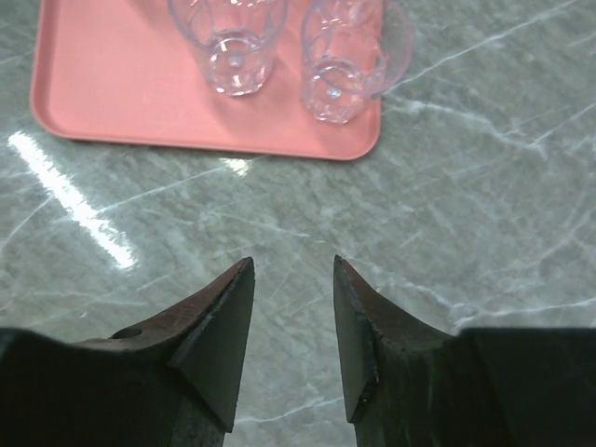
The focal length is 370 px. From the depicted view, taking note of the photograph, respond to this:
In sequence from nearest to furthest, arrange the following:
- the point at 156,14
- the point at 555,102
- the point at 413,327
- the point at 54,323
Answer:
the point at 413,327, the point at 54,323, the point at 156,14, the point at 555,102

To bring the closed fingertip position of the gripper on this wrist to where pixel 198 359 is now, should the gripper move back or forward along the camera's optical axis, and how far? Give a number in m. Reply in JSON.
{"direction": "back", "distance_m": 0.075}

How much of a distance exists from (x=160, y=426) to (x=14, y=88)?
14.91 inches

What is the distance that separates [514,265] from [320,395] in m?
0.229

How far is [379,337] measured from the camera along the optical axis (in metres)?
0.071

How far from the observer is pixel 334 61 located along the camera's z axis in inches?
13.94

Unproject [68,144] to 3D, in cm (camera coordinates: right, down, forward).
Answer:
(-21.0, -6.8, 32.2)

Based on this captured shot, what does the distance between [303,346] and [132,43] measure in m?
0.319

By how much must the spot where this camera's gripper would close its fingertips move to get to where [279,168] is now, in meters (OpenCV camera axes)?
(-0.018, -0.069, 0.194)

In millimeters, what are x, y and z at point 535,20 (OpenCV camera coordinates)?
(249, -217, 391)

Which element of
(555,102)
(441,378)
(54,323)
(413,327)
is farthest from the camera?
(555,102)

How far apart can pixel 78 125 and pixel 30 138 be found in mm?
43

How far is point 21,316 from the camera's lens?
12.06 inches

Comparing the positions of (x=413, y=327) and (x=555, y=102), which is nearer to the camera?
(x=413, y=327)

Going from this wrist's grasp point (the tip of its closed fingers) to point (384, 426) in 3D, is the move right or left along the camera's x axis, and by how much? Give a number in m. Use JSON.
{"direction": "right", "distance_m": 0.019}

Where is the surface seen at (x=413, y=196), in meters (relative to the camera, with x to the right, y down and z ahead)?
(0.106, -0.025, 0.358)

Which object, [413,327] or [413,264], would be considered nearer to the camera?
[413,327]

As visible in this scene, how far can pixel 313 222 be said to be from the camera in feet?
1.127

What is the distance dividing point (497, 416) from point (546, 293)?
41.3cm

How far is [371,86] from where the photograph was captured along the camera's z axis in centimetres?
35.6

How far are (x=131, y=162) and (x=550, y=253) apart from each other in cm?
41.9

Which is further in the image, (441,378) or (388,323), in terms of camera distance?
(388,323)

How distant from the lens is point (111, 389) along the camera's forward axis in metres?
0.048

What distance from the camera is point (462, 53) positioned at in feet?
1.236

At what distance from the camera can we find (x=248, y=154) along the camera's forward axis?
1.119 feet

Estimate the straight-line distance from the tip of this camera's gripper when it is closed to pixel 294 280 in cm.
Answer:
19.1

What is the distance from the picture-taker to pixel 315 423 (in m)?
0.329
